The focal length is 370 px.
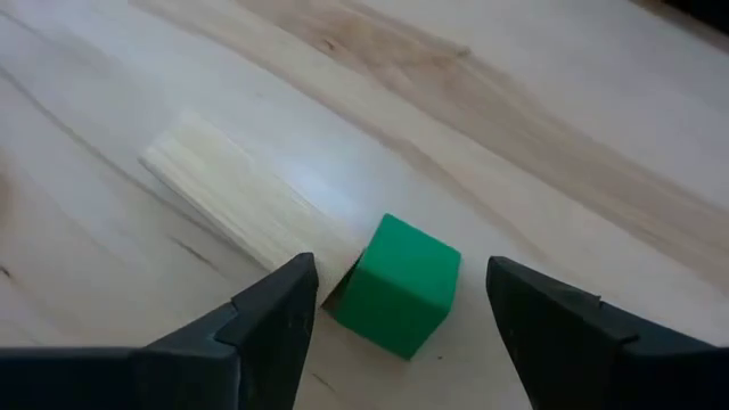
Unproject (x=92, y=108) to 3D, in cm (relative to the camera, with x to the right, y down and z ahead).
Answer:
(-10.4, -3.7, 13.7)

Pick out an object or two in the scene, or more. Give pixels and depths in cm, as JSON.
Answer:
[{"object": "green block", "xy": [399, 285], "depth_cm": 11.1}, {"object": "tan block", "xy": [234, 194], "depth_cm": 12.7}]

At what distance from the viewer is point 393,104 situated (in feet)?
0.465

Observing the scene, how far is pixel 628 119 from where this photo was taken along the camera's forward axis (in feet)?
0.474

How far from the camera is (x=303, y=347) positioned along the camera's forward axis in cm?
9.4

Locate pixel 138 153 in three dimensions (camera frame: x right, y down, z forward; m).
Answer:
(-0.085, -0.020, 0.135)

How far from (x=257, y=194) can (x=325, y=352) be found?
5.9 centimetres

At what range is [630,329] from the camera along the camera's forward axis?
63 mm

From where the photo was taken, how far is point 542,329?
78mm

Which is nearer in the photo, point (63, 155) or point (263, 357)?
point (263, 357)

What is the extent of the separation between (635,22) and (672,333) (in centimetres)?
14.5

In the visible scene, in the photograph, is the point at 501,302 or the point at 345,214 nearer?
the point at 501,302

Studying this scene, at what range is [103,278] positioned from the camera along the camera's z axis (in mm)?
127

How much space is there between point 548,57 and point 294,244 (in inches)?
4.85

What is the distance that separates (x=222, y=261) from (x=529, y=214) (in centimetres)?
11.2

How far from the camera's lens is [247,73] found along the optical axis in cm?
14.2

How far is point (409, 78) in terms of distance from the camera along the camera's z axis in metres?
0.144

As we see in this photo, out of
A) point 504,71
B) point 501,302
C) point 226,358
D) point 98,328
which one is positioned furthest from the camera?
point 504,71
